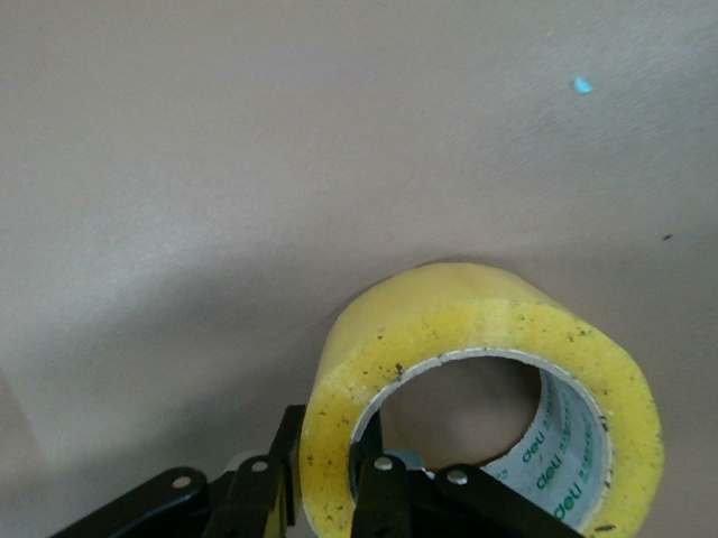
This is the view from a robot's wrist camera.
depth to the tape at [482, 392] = 18.0cm
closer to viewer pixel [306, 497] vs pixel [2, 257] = pixel [306, 497]
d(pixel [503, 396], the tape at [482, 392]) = 0.8cm
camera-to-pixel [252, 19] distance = 17.3cm
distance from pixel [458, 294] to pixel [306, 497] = 7.6cm
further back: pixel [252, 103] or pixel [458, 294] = pixel [252, 103]
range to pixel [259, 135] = 18.0cm
